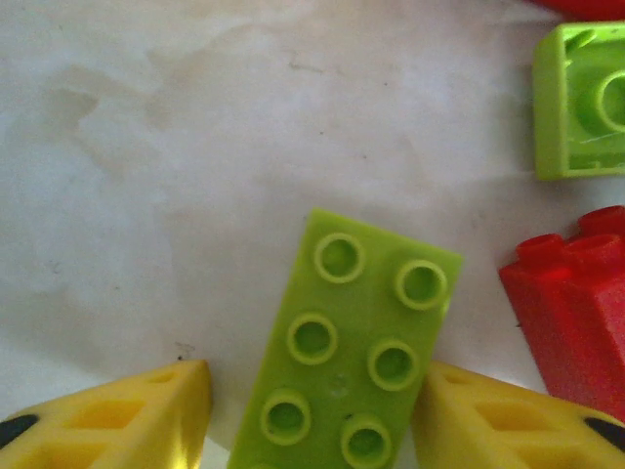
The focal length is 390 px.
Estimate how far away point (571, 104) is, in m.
0.083
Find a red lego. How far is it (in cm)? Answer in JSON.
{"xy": [564, 285], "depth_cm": 7.1}
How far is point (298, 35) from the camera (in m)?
0.093
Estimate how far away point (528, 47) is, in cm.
9.3
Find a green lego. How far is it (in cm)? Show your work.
Pixel: (365, 302)
Opposite edges: (270, 337), (420, 386)
Size in pixels = √((420 − 270)² + (386 − 337)²) = 158 px
True size ≈ 3.0 cm
Distance = focal length × true size ÷ size in pixels = 390 × 3.0 ÷ 158 = 7.4 cm
